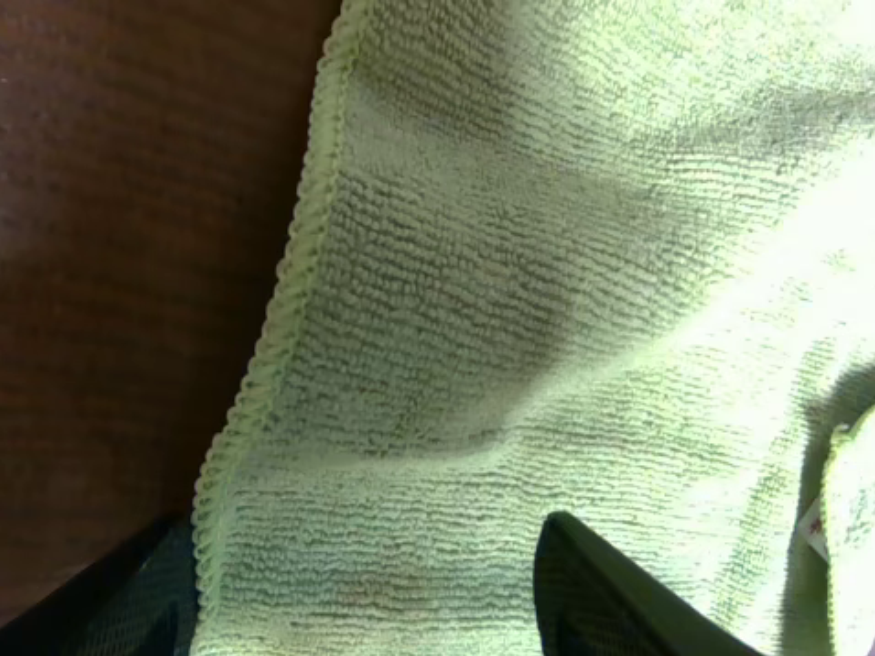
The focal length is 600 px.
(1) Which side of the jaws is the white tag at (811, 521) on in the picture, left or right?
Solution: Right.
(2) Give the horizontal direction the green cloth at (612, 266) has to move in to be centred in the image.
Solution: Left.
(3) From the green cloth at (612, 266), is the white tag at (811, 521) down or up in the frame?
Solution: Down.
(4) moving the gripper 7 cm forward: do the fingertips end up past the green cloth at (612, 266)? Yes or no?
Solution: Yes.
(5) Quick check: if the gripper pushes 4 cm straight ahead, do the fingertips go beyond the white tag at (811, 521)? Yes or no?
Solution: No.
